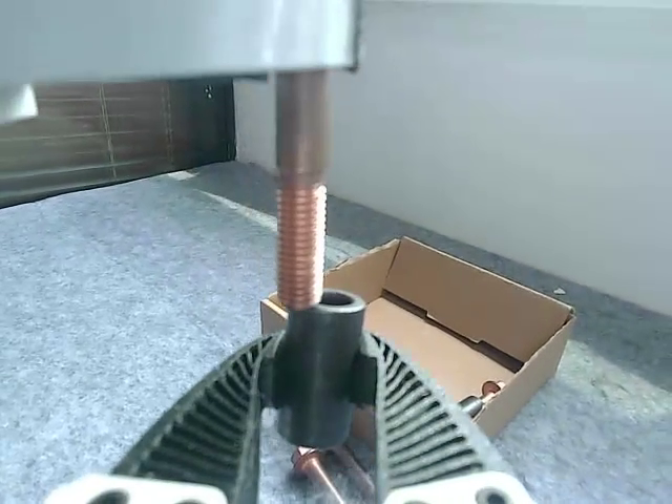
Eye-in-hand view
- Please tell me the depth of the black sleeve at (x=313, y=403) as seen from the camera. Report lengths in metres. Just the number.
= 0.110
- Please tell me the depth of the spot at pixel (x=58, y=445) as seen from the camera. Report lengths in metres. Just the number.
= 0.265
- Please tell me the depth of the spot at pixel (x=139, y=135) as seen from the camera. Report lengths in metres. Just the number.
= 0.681
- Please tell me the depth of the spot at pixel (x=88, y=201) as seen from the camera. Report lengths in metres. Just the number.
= 0.593
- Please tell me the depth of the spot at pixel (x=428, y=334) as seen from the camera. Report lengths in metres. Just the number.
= 0.371
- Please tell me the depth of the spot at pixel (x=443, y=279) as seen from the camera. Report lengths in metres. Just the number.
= 0.378
